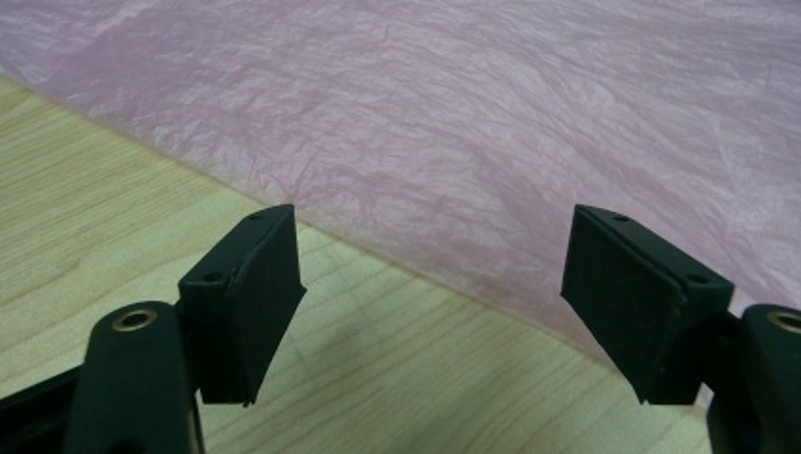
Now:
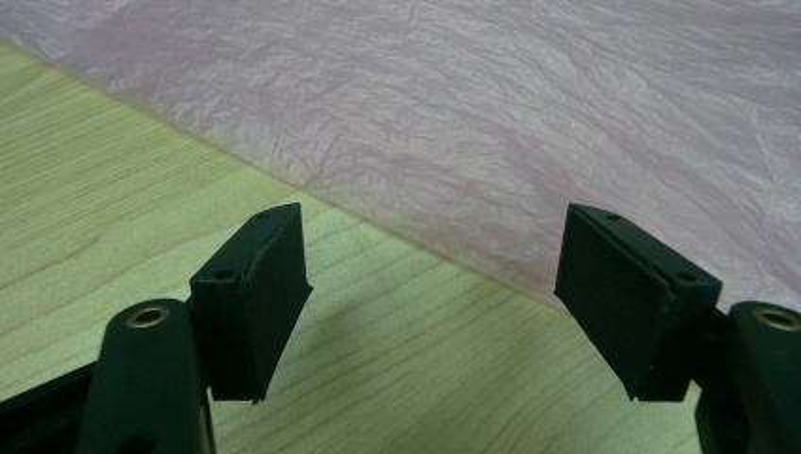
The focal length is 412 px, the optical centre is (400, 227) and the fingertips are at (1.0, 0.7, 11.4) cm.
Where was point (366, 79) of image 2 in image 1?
[341, 99]
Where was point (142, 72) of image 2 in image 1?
[122, 97]
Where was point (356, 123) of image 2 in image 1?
[331, 143]
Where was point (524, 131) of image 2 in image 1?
[494, 147]
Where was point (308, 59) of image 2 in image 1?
[286, 80]
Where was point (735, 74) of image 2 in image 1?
[700, 85]
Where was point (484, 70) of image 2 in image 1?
[456, 88]
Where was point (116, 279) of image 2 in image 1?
[95, 302]
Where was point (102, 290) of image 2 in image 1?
[82, 314]
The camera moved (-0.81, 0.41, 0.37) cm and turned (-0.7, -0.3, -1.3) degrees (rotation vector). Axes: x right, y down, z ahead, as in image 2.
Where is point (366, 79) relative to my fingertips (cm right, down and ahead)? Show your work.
Same point in image 1: (341, 99)
Lens distortion: small
Corrected for the turn = (341, 99) rotated by (0.7, 0.3, 1.3) degrees = (346, 92)
Disparity in x = 346 - 366 = -20 px
Pixels from centre = 346 - 400 = -54 px
Depth = (focal length * move right - pixels from centre * move ahead) / disparity = (412 * (-0.81) - (-54) * 0.37) / (-20) = (-333.72 - (-19.98)) / (-20) = -313.74 / (-20) = 15.7 cm
Right of the camera = (x - centre x) * depth / focal length = (366 - 400) * 15.7 / 412 = -1.3 cm
Down from the camera = (y - centre y) * depth / focal length = (79 - 227) * 15.7 / 412 = -5.6 cm
Offset = (right, down, depth) - fingertips = (-1.3, -5.6, 15.7) - (1.0, 0.7, 11.4) = (-2.3, -6.3, 4.3) cm
Would closing now pinch that exact spot? no
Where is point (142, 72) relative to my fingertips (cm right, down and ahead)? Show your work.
Same point in image 1: (122, 97)
Lens distortion: small
Corrected for the turn = (122, 97) rotated by (0.7, 0.3, 1.3) degrees = (127, 86)
Disparity in x = 127 - 142 = -15 px
Pixels from centre = 127 - 400 = -273 px
Depth = (focal length * move right - pixels from centre * move ahead) / disparity = (412 * (-0.81) - (-273) * 0.37) / (-15) = (-333.72 - (-101.01)) / (-15) = -232.71 / (-15) = 15.5 cm
Right of the camera = (x - centre x) * depth / focal length = (142 - 400) * 15.5 / 412 = -9.7 cm
Down from the camera = (y - centre y) * depth / focal length = (72 - 227) * 15.5 / 412 = -5.8 cm
Offset = (right, down, depth) - fingertips = (-9.7, -5.8, 15.5) - (1.0, 0.7, 11.4) = (-10.7, -6.5, 4.1) cm
Would closing now pinch that exact spot? no
